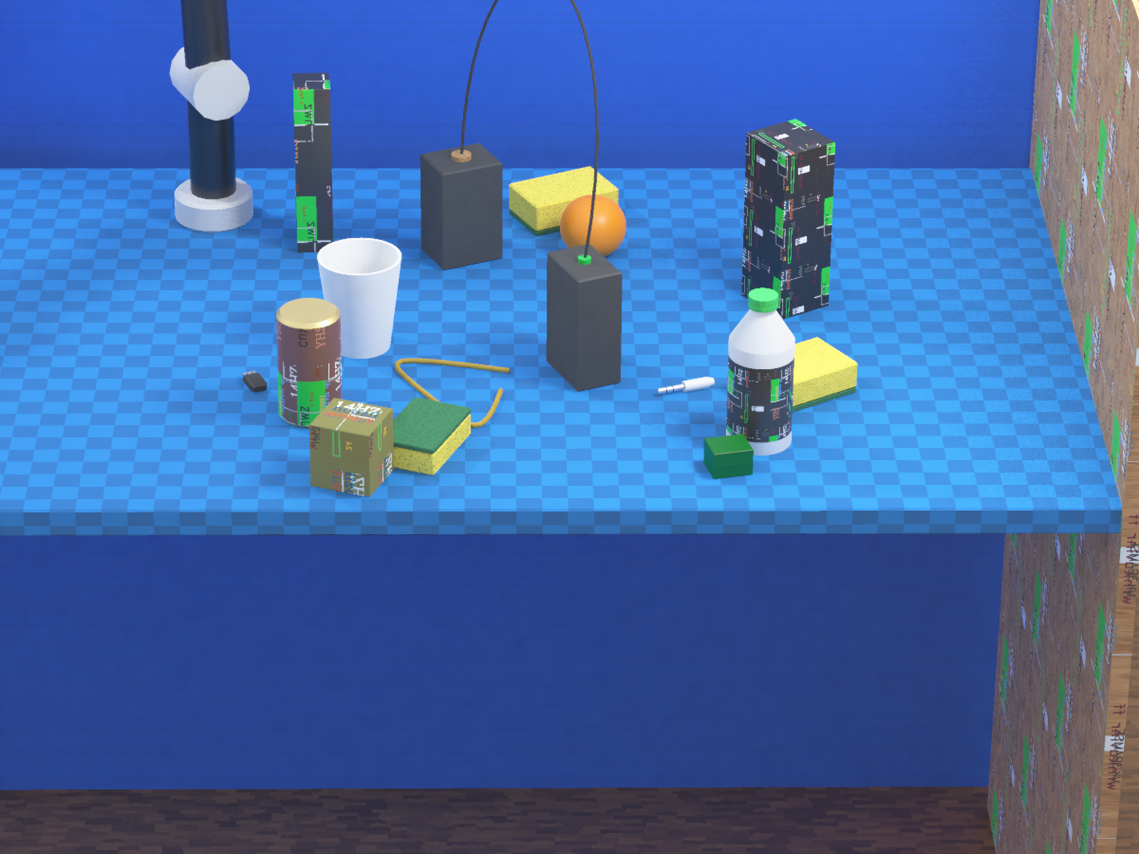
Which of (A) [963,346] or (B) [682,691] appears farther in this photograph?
(B) [682,691]

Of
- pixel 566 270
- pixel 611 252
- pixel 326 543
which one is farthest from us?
pixel 326 543

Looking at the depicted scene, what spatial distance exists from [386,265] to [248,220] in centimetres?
32.5

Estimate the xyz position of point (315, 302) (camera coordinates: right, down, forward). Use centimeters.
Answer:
(-26.2, -12.9, 437.8)

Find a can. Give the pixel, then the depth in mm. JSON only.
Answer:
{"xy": [308, 359], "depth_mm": 4350}

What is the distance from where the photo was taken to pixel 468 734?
5399mm

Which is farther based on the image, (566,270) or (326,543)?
(326,543)

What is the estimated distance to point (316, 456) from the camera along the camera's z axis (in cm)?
426.7

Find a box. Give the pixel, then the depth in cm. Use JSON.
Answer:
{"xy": [351, 447], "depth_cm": 424.6}

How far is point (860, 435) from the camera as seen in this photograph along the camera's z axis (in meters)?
4.391

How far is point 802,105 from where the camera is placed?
4.989 metres

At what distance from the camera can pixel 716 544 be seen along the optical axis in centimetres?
527.1

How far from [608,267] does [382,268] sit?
268mm

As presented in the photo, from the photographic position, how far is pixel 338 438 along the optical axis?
4.247 meters

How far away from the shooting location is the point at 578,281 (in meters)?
4.406

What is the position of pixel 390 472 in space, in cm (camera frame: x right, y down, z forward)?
(-18.2, 4.6, 431.1)

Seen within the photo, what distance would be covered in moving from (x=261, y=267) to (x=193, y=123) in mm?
184

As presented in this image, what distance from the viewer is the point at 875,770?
5.436 metres

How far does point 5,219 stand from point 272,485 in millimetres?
701
